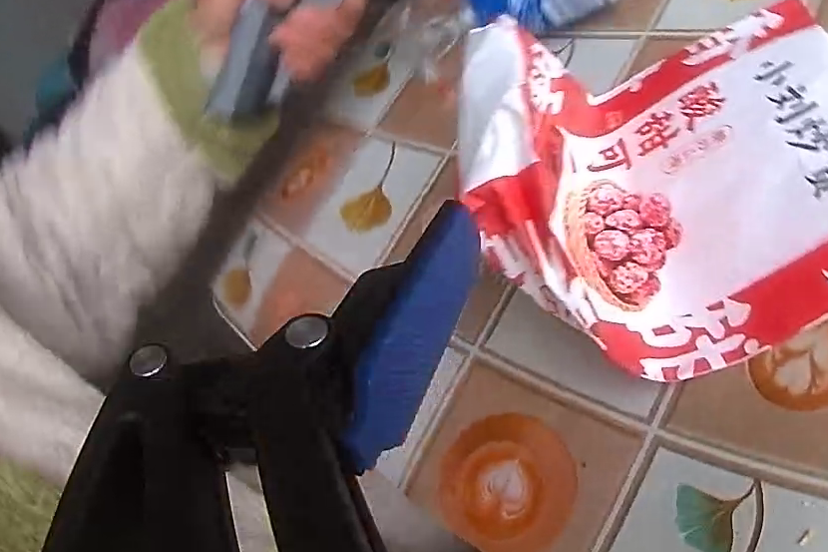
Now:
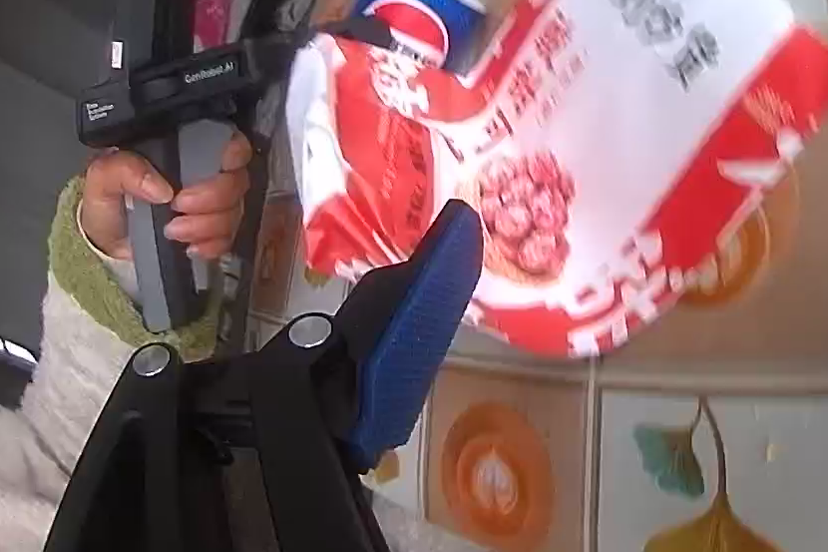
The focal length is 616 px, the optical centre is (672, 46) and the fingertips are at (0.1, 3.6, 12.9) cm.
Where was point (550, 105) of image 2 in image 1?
[680, 159]
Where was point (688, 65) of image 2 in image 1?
[825, 180]
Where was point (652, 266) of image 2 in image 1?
[734, 328]
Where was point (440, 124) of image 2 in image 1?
[567, 132]
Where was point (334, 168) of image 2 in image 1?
[513, 154]
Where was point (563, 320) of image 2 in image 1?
[636, 345]
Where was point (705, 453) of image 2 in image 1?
[742, 526]
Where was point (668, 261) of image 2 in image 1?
[751, 330]
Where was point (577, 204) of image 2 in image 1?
[678, 253]
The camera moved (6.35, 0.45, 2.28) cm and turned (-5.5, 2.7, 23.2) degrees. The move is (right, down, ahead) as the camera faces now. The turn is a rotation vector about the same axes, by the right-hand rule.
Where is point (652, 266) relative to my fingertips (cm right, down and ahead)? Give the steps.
Match in image 1: (734, 328)
Lens distortion: too large to triangulate
Depth ≈ 19.0 cm
Right of the camera ≈ -0.6 cm
Down from the camera ≈ 7.1 cm
Offset = (right, down, depth) − fingertips = (-0.6, 7.1, 19.0) − (0.1, 3.6, 12.9) = (-0.7, 3.5, 6.1) cm
Between the fingers? no
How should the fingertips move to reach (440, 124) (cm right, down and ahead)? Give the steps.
Match in image 1: (567, 132)
Lens distortion: too large to triangulate
Depth ≈ 24.1 cm
Right of the camera ≈ -9.6 cm
Down from the camera ≈ 3.2 cm
Offset = (right, down, depth) − fingertips = (-9.6, 3.2, 24.1) − (0.1, 3.6, 12.9) = (-9.7, -0.4, 11.2) cm
Between the fingers? no
